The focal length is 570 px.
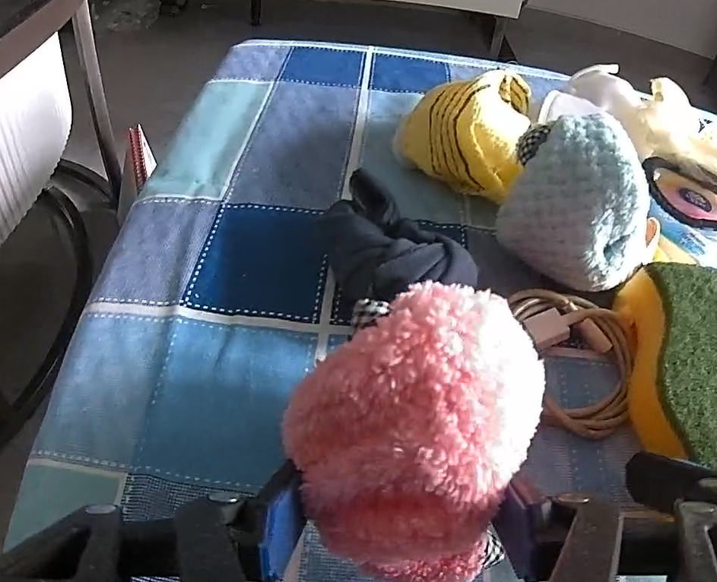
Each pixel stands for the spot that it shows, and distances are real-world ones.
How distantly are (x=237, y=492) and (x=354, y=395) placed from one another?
86 mm

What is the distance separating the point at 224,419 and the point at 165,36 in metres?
1.403

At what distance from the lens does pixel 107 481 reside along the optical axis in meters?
0.177

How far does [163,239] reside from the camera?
25.8 centimetres

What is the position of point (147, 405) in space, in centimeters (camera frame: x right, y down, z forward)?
(-7.9, 4.1, 19.9)

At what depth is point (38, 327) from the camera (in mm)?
695

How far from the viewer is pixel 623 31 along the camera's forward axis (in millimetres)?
1520

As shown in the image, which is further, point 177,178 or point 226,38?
point 226,38

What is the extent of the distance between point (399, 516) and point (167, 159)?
0.824 feet

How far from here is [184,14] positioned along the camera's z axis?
1410 mm

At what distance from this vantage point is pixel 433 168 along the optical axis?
0.934ft

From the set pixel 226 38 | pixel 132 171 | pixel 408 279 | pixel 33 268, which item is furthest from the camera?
pixel 226 38

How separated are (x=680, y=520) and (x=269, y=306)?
18.3cm

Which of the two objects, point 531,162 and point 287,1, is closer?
point 531,162

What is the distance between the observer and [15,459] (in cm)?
55.4

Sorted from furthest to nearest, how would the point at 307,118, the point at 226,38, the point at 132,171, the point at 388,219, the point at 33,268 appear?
the point at 226,38, the point at 33,268, the point at 132,171, the point at 307,118, the point at 388,219

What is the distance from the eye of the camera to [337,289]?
24.5cm

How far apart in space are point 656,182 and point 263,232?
8.32 inches

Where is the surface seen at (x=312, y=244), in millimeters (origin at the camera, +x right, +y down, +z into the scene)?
(-21, -22, 263)

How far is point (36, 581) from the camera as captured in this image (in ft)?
0.208

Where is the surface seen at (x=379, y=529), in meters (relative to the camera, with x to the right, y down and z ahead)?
(0.004, 0.053, 0.119)

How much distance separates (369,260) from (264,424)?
71mm

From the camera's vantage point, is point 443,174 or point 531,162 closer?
point 531,162
